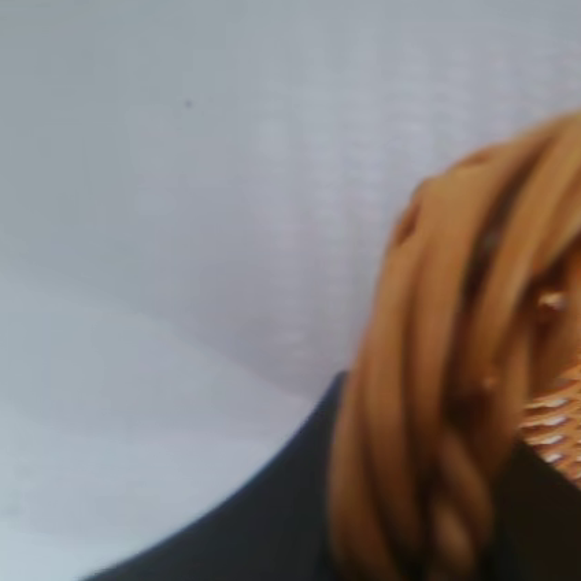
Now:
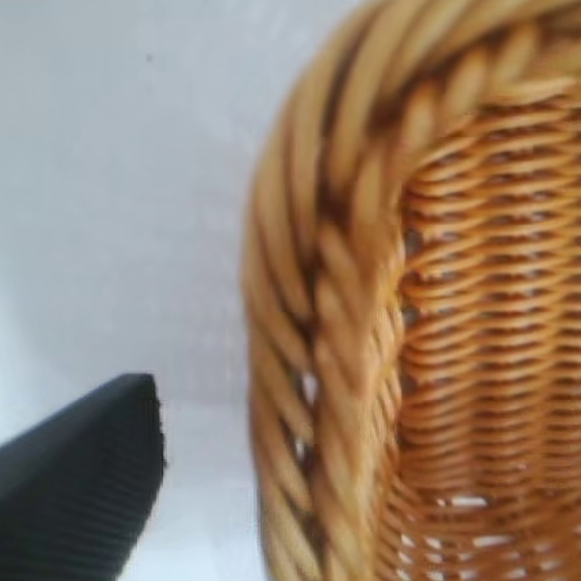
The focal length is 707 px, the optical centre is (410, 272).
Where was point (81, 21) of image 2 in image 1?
[122, 64]
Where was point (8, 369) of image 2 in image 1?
[28, 374]
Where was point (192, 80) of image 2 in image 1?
[215, 119]
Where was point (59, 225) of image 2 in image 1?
[87, 243]
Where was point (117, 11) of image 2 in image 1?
[154, 57]
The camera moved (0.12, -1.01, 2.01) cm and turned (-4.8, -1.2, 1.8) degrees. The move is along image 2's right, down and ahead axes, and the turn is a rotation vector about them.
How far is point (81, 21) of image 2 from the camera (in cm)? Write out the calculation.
In image 1: (122, 64)
Lens distortion: small
Corrected for the turn = (122, 64) rotated by (4.8, 1.2, -1.8) degrees = (124, 9)
Disparity in x = 124 - 81 = 43 px
Pixels from centre = 124 - 410 = -286 px
Depth = (focal length · move right - pixels from centre · move ahead) / disparity = (707 · 0.12 - (-286) · 2.01) / 43 = (84.84 - (-574.86)) / 43 = 659.7 / 43 = 15.3 cm
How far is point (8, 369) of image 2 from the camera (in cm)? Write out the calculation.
In image 1: (28, 374)
Lens distortion: small
Corrected for the turn = (28, 374) rotated by (4.8, 1.2, -1.8) degrees = (53, 325)
Disparity in x = 53 - 8 = 45 px
Pixels from centre = 53 - 410 = -357 px
Depth = (focal length · move right - pixels from centre · move ahead) / disparity = (707 · 0.12 - (-357) · 2.01) / 45 = (84.84 - (-717.57)) / 45 = 802.41 / 45 = 17.8 cm
